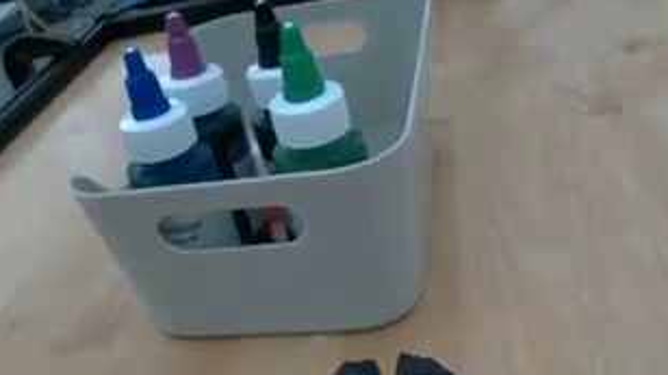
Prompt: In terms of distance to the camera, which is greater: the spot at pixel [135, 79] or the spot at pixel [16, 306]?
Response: The spot at pixel [16, 306]

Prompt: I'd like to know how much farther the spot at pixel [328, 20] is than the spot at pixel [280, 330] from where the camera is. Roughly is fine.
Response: Around 111 millimeters

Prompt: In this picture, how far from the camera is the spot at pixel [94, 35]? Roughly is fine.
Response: Around 720 millimeters

